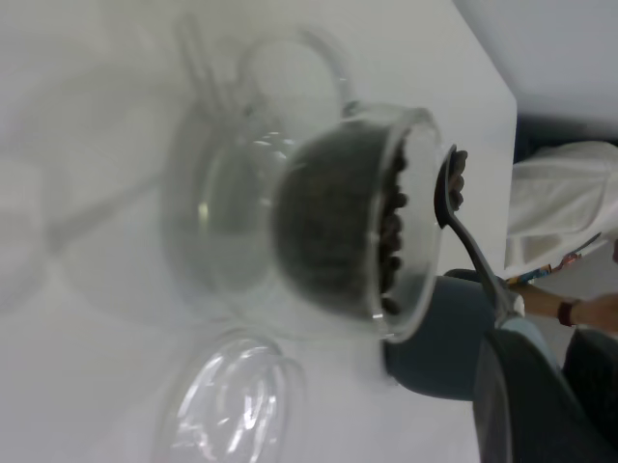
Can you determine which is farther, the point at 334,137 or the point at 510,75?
the point at 510,75

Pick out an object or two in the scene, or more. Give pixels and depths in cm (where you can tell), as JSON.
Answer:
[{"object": "lid", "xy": [233, 406], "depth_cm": 27.0}, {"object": "coffee cup", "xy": [319, 222], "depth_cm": 20.4}, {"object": "spoon", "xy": [463, 232]}]

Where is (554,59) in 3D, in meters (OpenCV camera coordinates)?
(0.303, -0.228, 0.758)

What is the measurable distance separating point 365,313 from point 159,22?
123 millimetres

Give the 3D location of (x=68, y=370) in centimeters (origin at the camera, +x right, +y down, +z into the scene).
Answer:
(-7.7, 4.2, 18.7)

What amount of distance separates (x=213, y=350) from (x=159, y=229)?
6.4 cm

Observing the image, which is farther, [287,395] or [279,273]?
[287,395]

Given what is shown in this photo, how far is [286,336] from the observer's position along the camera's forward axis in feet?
1.016

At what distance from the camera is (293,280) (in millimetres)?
218

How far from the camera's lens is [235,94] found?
247mm

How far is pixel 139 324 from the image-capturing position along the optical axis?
0.212 metres

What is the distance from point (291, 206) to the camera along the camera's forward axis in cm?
21.5

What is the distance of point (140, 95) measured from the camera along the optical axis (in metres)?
0.201

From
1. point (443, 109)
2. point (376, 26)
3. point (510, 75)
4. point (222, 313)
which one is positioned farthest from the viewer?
point (510, 75)

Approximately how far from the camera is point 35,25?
16.4cm

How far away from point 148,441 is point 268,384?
0.278ft

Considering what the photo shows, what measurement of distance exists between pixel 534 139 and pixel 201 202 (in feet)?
3.398

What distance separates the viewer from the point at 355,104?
1.190ft
